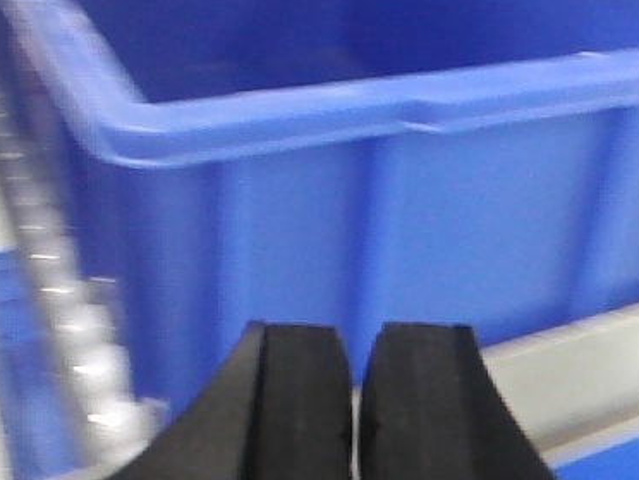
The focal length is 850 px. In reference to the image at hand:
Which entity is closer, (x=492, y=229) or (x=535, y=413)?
(x=492, y=229)

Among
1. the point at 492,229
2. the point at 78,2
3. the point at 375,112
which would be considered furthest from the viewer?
the point at 78,2

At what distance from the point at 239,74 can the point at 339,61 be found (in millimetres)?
102

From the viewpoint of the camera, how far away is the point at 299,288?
14.61 inches

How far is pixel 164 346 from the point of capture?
1.203ft

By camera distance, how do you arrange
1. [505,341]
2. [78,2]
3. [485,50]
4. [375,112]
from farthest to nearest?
[78,2] → [485,50] → [505,341] → [375,112]

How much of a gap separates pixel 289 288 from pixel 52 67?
5.23 inches

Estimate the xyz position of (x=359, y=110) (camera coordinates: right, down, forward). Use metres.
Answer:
(0.016, -0.050, 0.325)

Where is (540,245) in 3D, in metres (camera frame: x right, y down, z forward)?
(0.112, 0.003, 0.429)

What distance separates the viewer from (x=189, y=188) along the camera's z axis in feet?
1.033

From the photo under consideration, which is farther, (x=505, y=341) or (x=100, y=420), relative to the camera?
(x=505, y=341)

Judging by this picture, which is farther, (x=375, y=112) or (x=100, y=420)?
(x=100, y=420)

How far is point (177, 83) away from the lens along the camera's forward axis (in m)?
0.773

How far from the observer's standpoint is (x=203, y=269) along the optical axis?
336 mm

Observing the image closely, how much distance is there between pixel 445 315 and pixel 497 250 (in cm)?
4.1

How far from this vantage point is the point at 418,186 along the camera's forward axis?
0.366 meters

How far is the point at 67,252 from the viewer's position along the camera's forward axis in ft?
1.682

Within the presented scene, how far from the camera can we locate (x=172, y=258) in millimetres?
335

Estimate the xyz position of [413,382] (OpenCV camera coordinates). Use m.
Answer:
(0.011, 0.017, 0.102)

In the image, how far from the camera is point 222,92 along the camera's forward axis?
2.478ft

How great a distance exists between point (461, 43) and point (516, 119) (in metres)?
0.294

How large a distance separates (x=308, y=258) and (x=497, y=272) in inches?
4.50

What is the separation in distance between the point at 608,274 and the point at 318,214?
19.9 cm
